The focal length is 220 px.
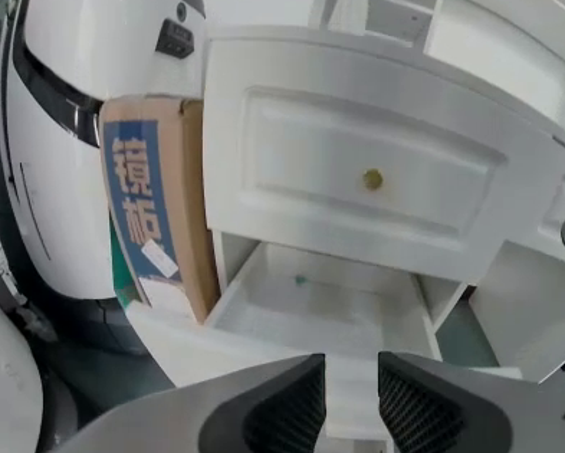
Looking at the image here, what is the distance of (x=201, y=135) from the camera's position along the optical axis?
0.270 metres

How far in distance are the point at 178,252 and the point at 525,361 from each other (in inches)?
43.56

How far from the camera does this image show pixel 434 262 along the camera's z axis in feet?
0.729

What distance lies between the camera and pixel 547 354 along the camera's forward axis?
292 mm

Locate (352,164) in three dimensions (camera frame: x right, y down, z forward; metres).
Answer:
(0.069, -0.065, 0.211)

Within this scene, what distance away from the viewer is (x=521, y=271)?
1.622ft

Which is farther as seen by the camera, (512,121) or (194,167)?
(194,167)

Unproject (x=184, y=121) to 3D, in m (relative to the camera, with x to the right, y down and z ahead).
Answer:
(-0.115, -0.118, 0.246)

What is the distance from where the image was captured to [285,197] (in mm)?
253

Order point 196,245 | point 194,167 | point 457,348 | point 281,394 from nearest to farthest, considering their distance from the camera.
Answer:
point 281,394, point 194,167, point 196,245, point 457,348

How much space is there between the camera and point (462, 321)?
2.387 feet

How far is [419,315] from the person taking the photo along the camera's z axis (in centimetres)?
28.9

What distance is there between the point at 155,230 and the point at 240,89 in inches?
8.77

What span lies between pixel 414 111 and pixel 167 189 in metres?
0.295

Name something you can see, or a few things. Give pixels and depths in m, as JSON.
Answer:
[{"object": "brass knob", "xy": [373, 179], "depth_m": 0.192}]

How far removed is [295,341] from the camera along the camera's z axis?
1.200 feet

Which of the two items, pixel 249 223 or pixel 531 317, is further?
pixel 531 317

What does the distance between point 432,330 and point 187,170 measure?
1.388ft
